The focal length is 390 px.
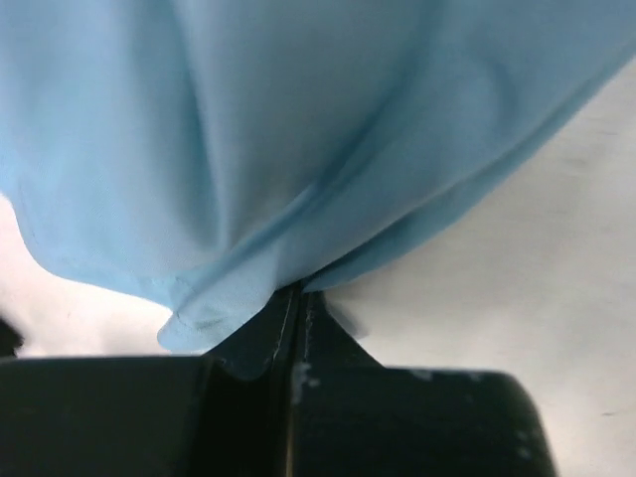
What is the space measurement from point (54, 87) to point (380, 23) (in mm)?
107

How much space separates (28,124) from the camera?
0.442ft

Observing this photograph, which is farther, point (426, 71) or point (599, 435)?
point (599, 435)

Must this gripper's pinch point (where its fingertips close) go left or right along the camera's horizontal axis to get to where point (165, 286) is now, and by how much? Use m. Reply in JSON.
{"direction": "left", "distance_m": 0.061}

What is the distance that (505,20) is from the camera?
0.257ft

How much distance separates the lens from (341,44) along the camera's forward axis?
0.088m

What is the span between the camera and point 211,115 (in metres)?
0.109

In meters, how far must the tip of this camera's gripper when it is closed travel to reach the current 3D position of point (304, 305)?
0.037

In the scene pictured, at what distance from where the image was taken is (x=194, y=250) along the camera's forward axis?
15.2cm

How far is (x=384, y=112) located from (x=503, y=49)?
2.9cm

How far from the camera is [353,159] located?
0.355 ft

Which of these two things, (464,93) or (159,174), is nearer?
(464,93)

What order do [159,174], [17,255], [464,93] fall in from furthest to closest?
[17,255] → [159,174] → [464,93]

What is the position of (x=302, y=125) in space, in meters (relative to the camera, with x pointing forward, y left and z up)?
(0.103, 0.004, 0.031)

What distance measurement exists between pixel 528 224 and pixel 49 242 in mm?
187

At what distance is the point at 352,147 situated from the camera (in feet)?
0.350

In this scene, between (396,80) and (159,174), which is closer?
(396,80)

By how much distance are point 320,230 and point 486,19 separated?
0.066 metres

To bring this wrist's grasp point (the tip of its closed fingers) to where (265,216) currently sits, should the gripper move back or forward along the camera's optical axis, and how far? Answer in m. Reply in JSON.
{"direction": "back", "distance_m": 0.023}

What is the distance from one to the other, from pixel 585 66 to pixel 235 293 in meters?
0.123

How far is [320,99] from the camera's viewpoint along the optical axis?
97mm

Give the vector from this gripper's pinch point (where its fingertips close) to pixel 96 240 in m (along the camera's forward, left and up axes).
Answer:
(0.014, 0.087, 0.018)

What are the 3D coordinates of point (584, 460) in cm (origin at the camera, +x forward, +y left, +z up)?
(17.4, -12.1, -9.8)

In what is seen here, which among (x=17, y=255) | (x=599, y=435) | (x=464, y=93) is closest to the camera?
(x=464, y=93)

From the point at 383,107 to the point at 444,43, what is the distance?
0.78 inches

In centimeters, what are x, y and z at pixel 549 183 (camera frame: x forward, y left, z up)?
(10.1, -6.1, 1.6)

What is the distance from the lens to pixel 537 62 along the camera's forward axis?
80 mm
